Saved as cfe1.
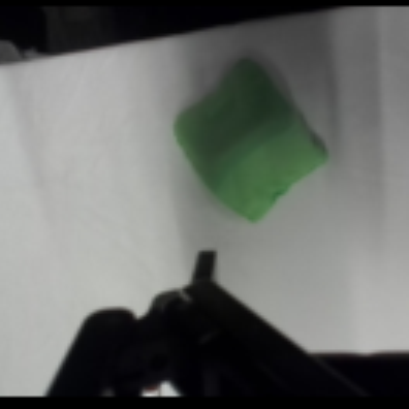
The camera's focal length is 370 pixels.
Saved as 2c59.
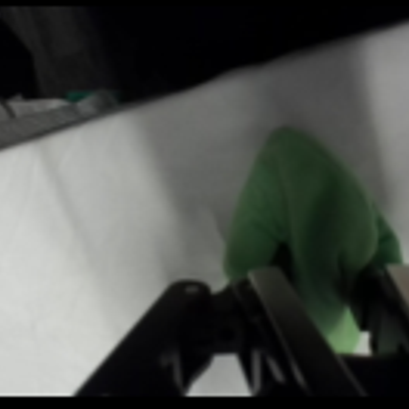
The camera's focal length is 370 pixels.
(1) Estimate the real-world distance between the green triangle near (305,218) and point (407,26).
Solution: ~9.8 cm
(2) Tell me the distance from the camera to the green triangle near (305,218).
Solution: ~12.6 cm
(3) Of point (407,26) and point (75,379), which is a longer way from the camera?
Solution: point (75,379)
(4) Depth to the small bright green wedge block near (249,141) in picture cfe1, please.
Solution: ~25.4 cm
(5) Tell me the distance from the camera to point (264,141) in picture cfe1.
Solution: ~25.4 cm
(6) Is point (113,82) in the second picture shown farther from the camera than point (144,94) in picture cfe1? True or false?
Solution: true
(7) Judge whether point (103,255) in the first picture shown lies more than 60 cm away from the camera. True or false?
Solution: false
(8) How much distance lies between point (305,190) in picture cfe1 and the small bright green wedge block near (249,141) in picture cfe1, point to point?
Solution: ~6.8 cm
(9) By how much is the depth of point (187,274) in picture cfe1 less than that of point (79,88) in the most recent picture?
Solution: 83.3 cm
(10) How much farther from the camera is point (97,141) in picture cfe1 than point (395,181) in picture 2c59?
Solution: 13.1 cm
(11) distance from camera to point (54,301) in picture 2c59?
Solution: ~19.4 cm
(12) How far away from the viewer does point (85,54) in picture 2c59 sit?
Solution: ~112.1 cm
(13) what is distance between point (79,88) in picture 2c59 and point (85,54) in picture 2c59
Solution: ~9.8 cm
